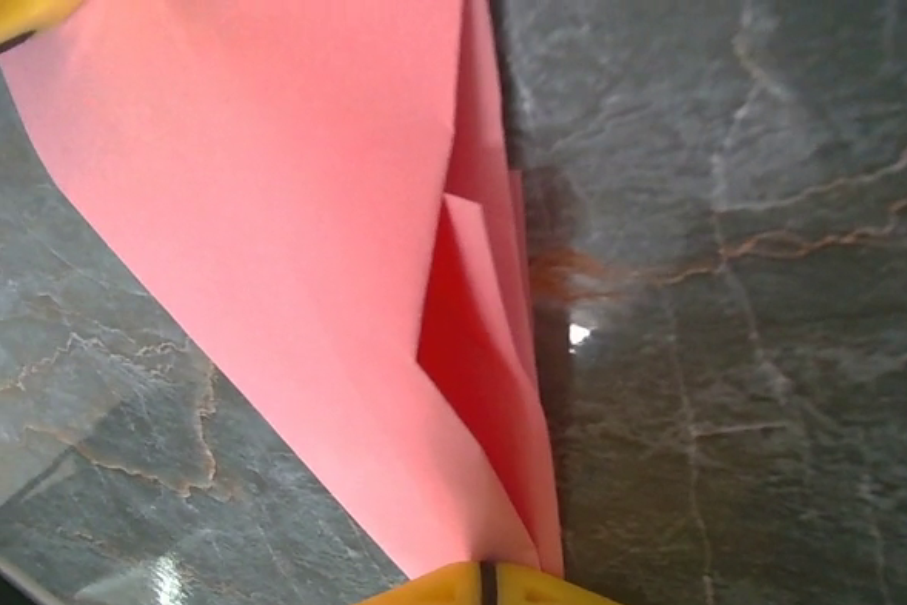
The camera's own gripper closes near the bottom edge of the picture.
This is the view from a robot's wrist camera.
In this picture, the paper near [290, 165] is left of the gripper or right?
left
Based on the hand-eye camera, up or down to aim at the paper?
up
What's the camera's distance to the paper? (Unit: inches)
3 in
